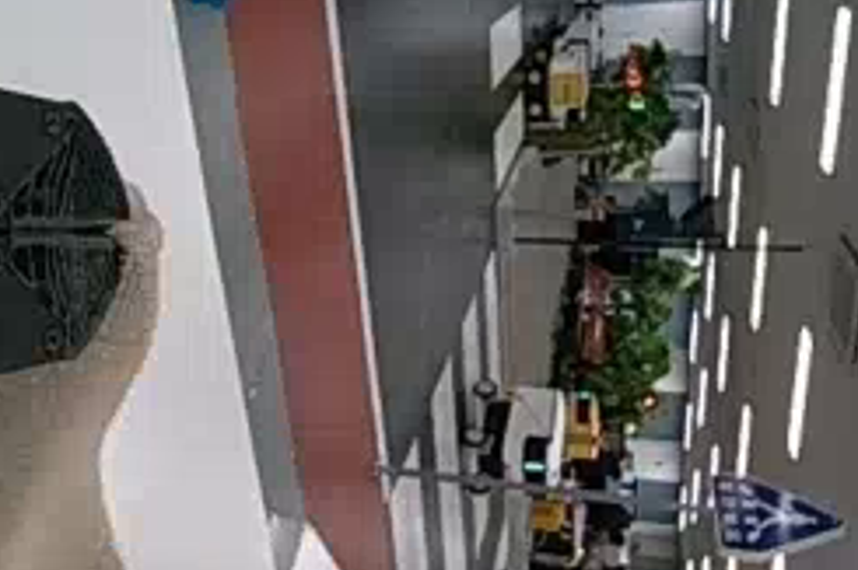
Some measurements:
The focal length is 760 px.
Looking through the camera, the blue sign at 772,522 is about 305 cm away.
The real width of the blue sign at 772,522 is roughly 45 cm.
